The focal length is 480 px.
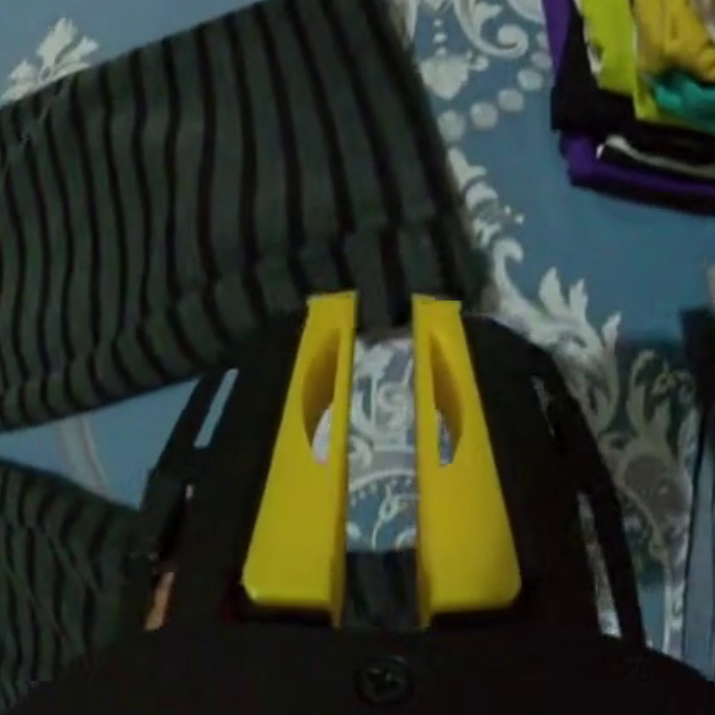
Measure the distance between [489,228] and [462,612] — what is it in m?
0.262

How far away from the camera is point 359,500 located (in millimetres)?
290

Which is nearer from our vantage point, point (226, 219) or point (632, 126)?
point (632, 126)

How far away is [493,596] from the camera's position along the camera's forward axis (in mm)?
61

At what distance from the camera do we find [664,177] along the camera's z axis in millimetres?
224

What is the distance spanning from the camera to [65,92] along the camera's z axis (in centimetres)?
32.7

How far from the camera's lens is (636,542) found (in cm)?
25.3

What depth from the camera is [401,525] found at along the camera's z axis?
11.18 inches

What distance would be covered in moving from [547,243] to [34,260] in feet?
1.281

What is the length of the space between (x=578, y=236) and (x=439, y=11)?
8.24 inches

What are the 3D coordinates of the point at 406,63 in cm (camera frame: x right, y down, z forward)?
(3.1, -19.8, 28.3)

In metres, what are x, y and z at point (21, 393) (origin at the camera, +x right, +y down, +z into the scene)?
(-0.269, 0.033, 0.330)

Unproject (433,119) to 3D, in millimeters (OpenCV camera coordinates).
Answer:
(51, -160, 294)

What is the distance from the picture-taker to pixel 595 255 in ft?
0.886

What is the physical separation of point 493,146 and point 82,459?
1.236ft

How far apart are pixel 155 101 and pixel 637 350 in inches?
15.35

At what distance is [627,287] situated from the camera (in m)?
0.265

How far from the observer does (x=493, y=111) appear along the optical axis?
28.9 centimetres

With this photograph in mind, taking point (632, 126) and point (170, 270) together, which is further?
point (170, 270)

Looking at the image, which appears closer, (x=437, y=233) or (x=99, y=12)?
(x=437, y=233)

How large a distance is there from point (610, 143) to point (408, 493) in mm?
236
